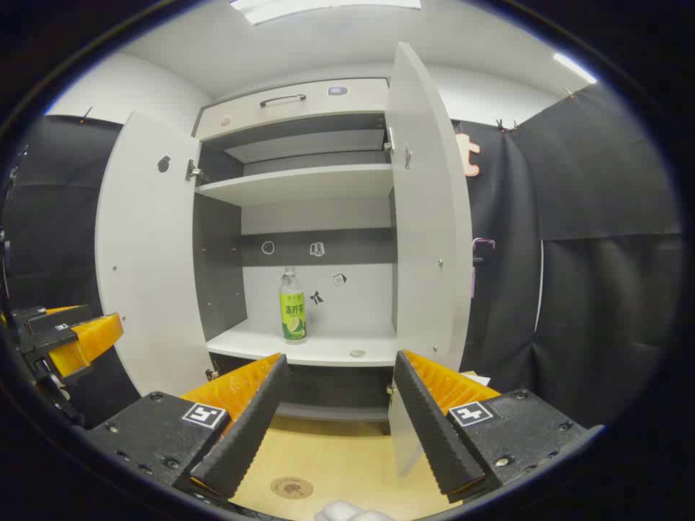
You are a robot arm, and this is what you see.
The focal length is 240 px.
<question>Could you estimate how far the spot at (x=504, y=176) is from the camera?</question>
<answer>About 768 millimetres.</answer>
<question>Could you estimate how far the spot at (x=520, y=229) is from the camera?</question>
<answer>About 770 millimetres.</answer>
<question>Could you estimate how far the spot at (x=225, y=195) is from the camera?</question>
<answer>About 495 millimetres.</answer>
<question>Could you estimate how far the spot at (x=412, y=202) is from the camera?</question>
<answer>About 285 millimetres.</answer>
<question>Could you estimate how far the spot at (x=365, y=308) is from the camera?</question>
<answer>About 612 millimetres.</answer>
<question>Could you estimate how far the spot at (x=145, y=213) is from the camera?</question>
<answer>About 285 millimetres.</answer>
